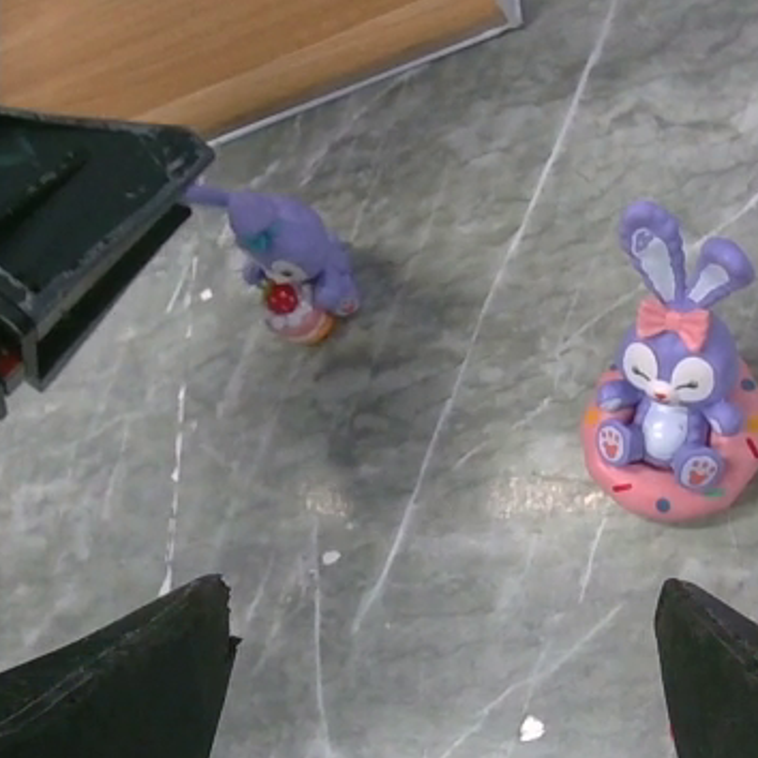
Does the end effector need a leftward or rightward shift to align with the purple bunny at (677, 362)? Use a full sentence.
To reach the purple bunny at (677, 362), the hand has to go right.
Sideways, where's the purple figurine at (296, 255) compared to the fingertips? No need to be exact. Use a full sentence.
Seen from the wrist camera, the purple figurine at (296, 255) is offset from the fingertips by 6 centimeters to the left.
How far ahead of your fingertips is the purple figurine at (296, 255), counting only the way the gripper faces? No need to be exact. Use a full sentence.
The remaining forward travel before the fingers are even with the purple figurine at (296, 255) is 19 centimeters.
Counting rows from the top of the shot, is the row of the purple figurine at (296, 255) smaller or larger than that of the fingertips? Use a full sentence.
The row number is smaller for the purple figurine at (296, 255).
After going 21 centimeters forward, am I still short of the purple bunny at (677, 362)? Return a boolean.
False
